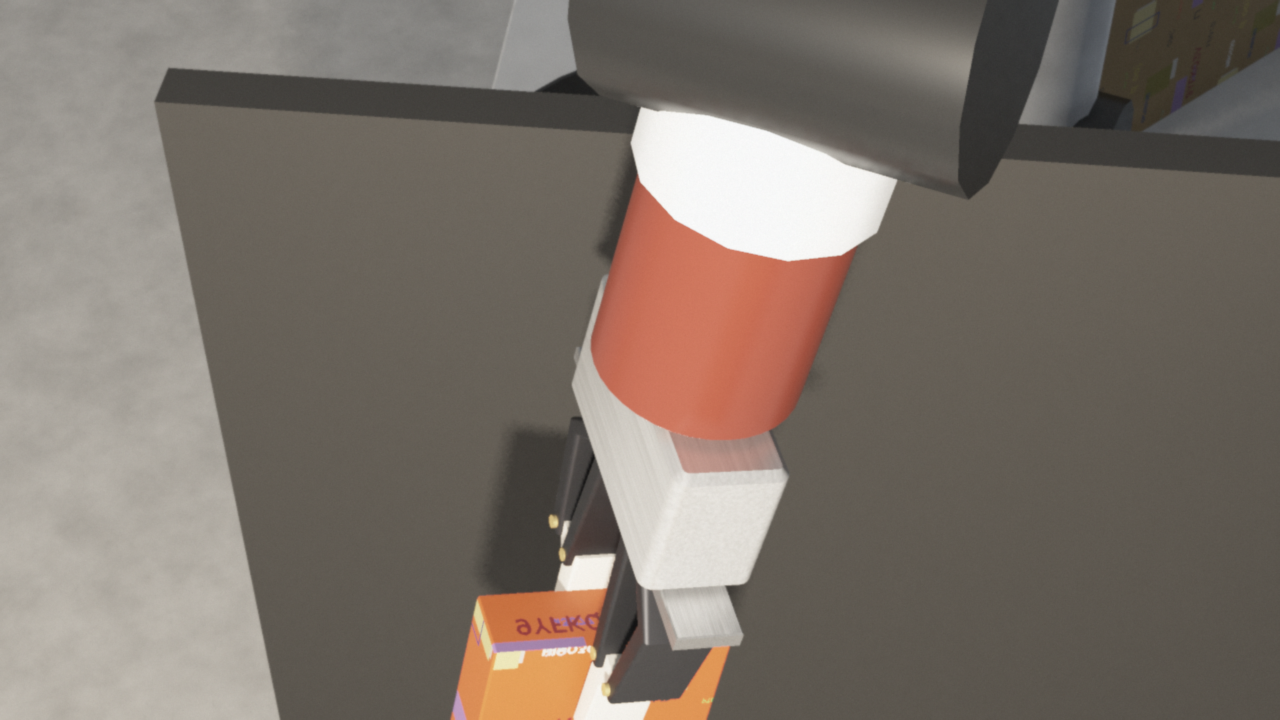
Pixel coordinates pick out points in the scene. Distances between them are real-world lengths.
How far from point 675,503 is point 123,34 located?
2.079m

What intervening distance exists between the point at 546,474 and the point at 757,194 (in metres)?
0.362

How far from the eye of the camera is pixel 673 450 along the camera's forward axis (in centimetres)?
66.9

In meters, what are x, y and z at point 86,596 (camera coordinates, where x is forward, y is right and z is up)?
(2.038, -0.494, -0.211)

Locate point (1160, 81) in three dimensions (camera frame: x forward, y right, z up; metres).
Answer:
(1.465, 0.334, 0.179)

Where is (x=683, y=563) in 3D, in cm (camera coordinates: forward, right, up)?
(68.8, 1.3, -6.1)

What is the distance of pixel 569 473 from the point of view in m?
0.775

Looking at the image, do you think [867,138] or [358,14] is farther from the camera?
[358,14]

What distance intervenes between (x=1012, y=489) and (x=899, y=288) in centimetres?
11.9

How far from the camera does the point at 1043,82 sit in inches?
47.38

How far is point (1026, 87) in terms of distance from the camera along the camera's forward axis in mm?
617

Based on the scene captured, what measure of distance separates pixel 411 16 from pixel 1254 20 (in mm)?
1325

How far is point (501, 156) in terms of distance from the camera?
82.5 centimetres

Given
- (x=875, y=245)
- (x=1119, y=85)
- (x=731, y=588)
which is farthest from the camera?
(x=1119, y=85)

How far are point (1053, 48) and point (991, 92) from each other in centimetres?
63.6

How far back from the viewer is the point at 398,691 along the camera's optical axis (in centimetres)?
106.7

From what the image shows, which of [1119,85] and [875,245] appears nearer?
[875,245]

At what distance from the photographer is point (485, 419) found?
92.6cm

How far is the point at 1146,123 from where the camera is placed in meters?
1.484

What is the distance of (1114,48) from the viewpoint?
1402 millimetres

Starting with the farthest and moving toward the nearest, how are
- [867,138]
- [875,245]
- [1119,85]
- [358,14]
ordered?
[358,14] > [1119,85] > [875,245] > [867,138]

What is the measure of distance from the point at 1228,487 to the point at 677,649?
31.1cm
